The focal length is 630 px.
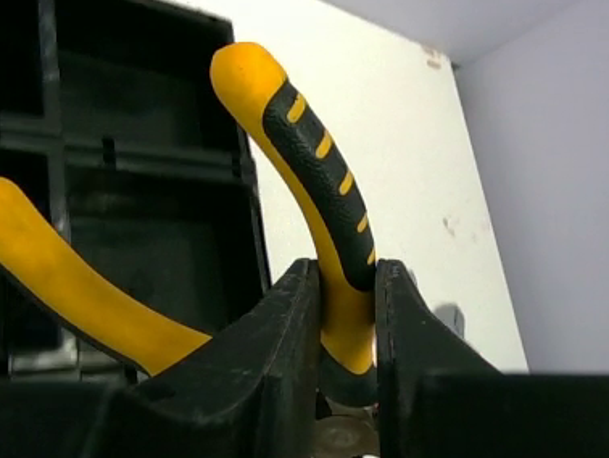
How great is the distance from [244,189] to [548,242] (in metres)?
0.489

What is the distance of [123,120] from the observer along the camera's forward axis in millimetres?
469

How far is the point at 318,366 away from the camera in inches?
5.64

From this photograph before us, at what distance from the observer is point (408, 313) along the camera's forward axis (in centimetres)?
10.6

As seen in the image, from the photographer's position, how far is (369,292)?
0.142m

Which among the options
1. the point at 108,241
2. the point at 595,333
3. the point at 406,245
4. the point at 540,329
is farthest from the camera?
the point at 540,329

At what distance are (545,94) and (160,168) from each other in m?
0.592

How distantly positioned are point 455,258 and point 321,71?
0.847 ft

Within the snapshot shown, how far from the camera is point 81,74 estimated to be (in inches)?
18.01

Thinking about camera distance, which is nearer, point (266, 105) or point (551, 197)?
point (266, 105)

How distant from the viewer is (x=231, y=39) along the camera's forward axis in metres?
0.477

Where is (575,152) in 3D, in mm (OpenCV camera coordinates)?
(343, -96, 760)

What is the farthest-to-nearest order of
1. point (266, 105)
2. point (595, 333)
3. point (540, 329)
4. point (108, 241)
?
1. point (540, 329)
2. point (595, 333)
3. point (108, 241)
4. point (266, 105)

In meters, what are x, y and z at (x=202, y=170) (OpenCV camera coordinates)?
(-0.064, -0.038, 0.407)

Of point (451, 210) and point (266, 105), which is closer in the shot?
point (266, 105)

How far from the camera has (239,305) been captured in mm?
466

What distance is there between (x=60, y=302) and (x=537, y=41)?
2.668 ft

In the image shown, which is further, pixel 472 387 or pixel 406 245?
pixel 406 245

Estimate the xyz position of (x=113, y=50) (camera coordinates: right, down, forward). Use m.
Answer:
(-0.136, -0.128, 0.461)

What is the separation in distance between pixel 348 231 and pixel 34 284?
6.4 cm

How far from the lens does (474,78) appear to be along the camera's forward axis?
0.878m

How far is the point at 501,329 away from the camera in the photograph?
730 millimetres

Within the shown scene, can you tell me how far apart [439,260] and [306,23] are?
293mm
